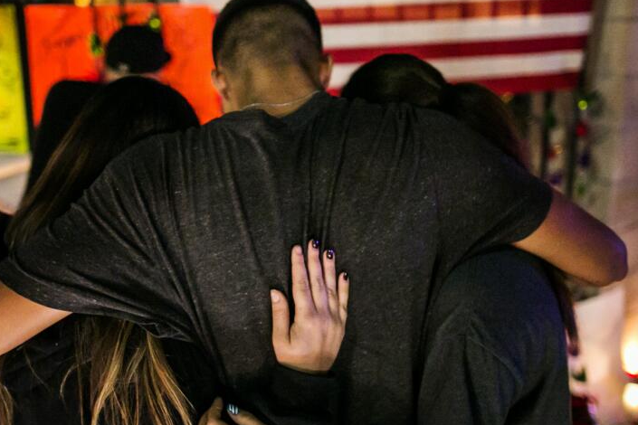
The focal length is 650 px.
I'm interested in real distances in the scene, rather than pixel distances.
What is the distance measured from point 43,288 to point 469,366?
0.95 metres

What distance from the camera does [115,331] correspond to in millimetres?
1407

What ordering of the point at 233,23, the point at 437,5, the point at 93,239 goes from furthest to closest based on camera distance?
the point at 437,5 > the point at 233,23 > the point at 93,239

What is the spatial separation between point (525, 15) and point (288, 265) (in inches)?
106

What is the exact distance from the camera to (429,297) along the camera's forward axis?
4.98 ft

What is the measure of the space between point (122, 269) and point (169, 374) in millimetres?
256

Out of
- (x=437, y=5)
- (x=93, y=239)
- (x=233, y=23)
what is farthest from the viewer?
(x=437, y=5)

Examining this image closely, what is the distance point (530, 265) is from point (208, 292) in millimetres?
800

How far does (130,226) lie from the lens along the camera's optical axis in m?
1.36

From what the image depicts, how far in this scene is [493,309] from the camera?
1503 mm

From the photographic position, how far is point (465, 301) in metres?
1.49

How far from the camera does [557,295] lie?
5.91 feet

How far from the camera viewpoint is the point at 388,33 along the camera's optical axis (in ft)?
11.2

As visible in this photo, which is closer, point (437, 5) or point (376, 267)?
point (376, 267)

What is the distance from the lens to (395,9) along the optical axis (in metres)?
3.40

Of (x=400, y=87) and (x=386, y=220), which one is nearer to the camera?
(x=386, y=220)

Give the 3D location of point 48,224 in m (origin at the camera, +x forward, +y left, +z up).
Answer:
(1.41, 0.61, -0.03)

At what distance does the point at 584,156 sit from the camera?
402 centimetres

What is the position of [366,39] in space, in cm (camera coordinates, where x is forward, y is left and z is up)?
(340, -24, 89)

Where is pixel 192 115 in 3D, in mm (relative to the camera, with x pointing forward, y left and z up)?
(1729, 343, 262)

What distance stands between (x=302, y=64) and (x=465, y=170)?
597 mm

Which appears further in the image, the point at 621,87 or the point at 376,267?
the point at 621,87

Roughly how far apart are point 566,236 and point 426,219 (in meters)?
0.39
